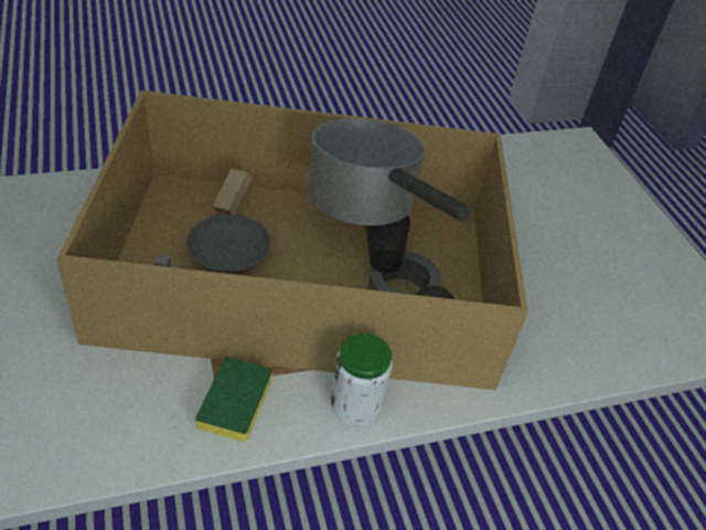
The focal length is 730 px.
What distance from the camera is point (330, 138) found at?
114.5 centimetres

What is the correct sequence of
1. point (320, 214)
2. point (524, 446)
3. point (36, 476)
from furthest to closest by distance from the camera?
point (524, 446) > point (320, 214) > point (36, 476)

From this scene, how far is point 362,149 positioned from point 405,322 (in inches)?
13.80

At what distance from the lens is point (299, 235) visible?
1230 millimetres

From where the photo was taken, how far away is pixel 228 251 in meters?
1.181

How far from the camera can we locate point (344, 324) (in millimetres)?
963

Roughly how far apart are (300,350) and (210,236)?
0.297m

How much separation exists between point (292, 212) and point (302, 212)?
0.017m

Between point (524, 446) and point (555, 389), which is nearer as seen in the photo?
point (555, 389)

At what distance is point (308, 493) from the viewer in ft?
6.008

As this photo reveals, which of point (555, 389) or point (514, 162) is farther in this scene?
point (514, 162)

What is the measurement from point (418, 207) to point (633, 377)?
467 mm

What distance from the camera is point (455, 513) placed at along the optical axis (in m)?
1.833

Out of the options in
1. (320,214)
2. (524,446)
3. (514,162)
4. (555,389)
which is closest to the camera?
(555,389)

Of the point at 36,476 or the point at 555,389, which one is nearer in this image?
the point at 36,476

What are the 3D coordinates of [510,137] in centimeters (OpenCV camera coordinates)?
(32.8, -26.6, 151.5)

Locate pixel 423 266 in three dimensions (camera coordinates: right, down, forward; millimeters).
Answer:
(110, 3, 1143)

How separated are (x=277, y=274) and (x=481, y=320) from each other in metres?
0.366

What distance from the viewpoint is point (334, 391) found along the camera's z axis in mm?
956

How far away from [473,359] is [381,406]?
14.5 centimetres

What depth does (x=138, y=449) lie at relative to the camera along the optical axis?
0.922 meters

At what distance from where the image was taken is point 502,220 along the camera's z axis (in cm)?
109.3

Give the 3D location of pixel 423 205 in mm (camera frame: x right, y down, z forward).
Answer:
(127, -107, 1320)
